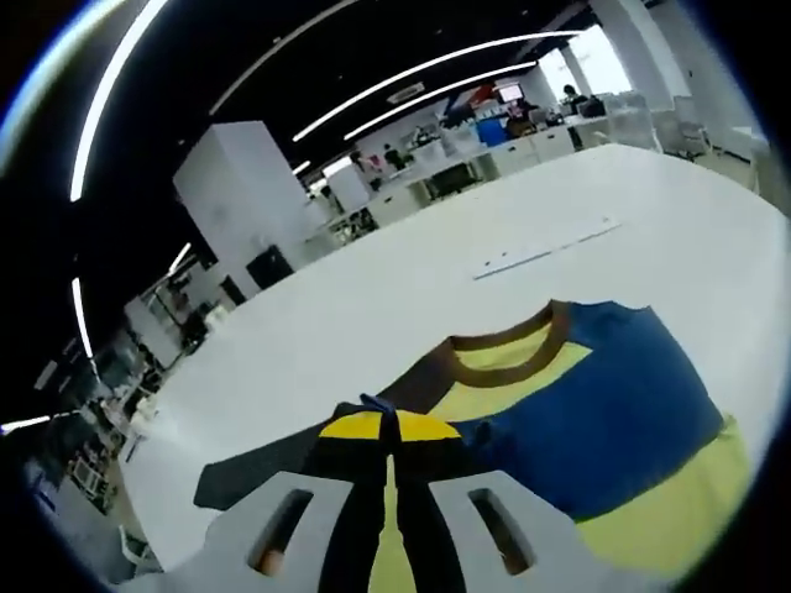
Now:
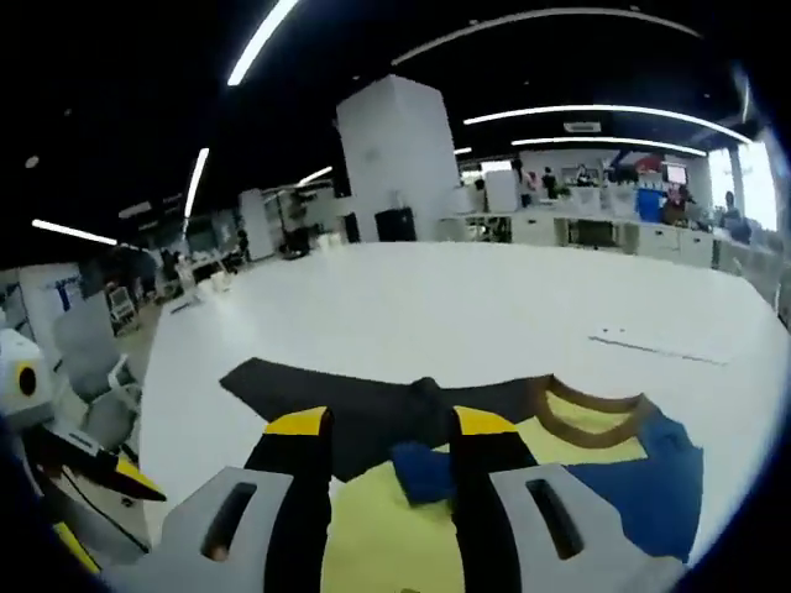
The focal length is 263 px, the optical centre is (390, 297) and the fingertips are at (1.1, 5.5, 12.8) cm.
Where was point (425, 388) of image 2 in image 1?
[348, 411]
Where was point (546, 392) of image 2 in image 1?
[455, 353]
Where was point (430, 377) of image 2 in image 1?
[347, 400]
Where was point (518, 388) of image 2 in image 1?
[427, 365]
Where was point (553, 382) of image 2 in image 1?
[456, 341]
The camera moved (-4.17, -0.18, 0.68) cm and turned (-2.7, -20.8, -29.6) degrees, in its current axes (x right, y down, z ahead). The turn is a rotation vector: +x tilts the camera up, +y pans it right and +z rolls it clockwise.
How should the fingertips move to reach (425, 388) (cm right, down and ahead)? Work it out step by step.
Same point in image 1: (348, 411)
Lens distortion: too large to triangulate
Depth ≈ 27.0 cm
Right of the camera ≈ 3.8 cm
Down from the camera ≈ 9.9 cm
Offset = (right, down, depth) - fingertips = (3.8, 9.9, 27.0) - (1.1, 5.5, 12.8) = (2.7, 4.4, 14.2) cm
If I closed now, would that point be between the fingertips? no
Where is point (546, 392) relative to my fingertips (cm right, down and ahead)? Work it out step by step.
Same point in image 1: (455, 353)
Lens distortion: too large to triangulate
Depth ≈ 22.8 cm
Right of the camera ≈ 16.5 cm
Down from the camera ≈ 10.0 cm
Offset = (right, down, depth) - fingertips = (16.5, 10.0, 22.8) - (1.1, 5.5, 12.8) = (15.4, 4.5, 10.0) cm
If I closed now, would that point be between the fingertips? no
